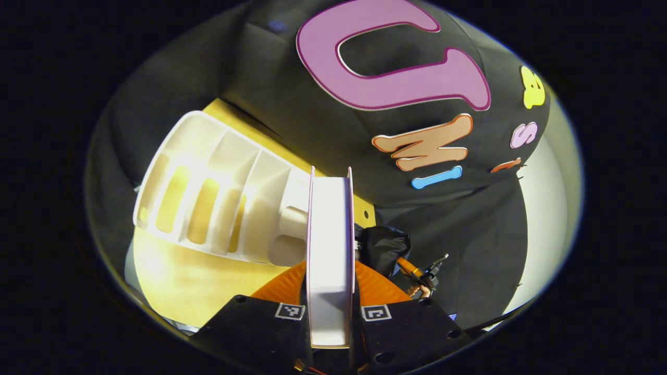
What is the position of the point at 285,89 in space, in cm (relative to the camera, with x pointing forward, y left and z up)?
(28.9, 10.4, 24.7)

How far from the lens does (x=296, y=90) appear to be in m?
0.29

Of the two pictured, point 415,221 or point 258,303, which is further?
point 415,221

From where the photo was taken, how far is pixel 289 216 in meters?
0.33

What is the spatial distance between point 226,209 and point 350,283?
1.187 feet

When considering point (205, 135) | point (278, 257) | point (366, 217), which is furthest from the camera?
point (366, 217)

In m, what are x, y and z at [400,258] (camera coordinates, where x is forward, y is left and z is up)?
(0.538, -0.250, -0.286)

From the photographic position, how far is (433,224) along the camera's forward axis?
1.10 m

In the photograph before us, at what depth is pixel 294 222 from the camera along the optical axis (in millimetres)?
333

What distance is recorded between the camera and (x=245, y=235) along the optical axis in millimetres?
367

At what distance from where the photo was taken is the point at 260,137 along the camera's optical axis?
498mm

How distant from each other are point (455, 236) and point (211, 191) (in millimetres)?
1493

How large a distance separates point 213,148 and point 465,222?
1.52 m

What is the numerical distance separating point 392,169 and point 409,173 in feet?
0.34

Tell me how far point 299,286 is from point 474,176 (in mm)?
1006

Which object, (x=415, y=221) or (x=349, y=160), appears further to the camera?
(x=415, y=221)

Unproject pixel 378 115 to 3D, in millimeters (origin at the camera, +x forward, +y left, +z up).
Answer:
(342, -105, 198)

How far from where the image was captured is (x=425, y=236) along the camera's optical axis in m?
1.12

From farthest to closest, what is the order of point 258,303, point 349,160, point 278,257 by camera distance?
point 349,160 → point 278,257 → point 258,303

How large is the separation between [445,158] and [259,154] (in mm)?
602

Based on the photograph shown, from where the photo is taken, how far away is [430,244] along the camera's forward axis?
1088 mm

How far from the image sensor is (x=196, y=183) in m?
0.30

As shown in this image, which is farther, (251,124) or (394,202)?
(394,202)
